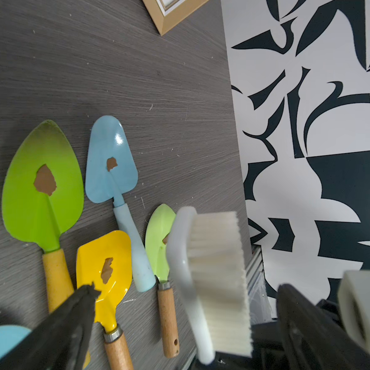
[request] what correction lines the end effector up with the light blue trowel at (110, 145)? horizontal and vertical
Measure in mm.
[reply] 82 millimeters to the left and 13 millimeters up.
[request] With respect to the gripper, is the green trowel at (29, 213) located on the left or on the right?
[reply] Left.
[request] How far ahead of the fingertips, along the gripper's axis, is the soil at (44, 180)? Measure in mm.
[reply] About 108 millimeters.
